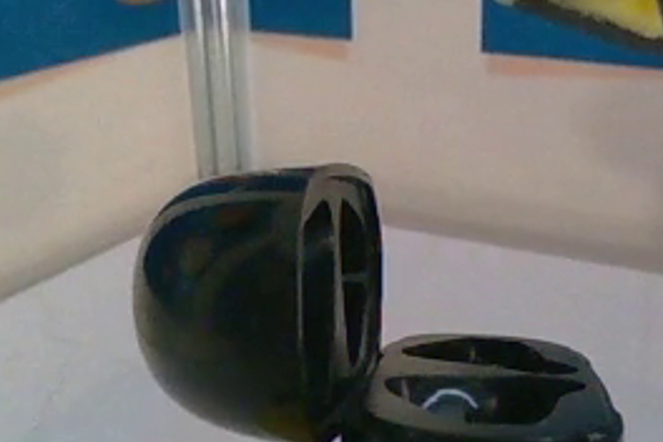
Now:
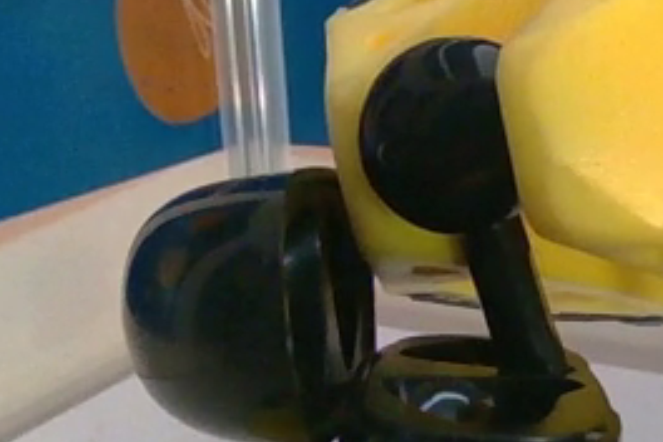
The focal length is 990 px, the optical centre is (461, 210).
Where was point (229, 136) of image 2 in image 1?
[187, 21]
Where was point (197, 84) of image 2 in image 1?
out of view
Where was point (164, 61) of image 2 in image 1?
out of view
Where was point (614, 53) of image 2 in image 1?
out of view
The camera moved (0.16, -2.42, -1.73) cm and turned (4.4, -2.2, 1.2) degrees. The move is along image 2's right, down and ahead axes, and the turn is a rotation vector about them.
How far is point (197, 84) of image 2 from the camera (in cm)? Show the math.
Same point in image 1: out of view, so can't triangulate
Estimated depth ≈ 79.6 cm
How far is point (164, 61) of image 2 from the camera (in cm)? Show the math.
Same point in image 1: out of view, so can't triangulate
Estimated depth ≈ 76.1 cm
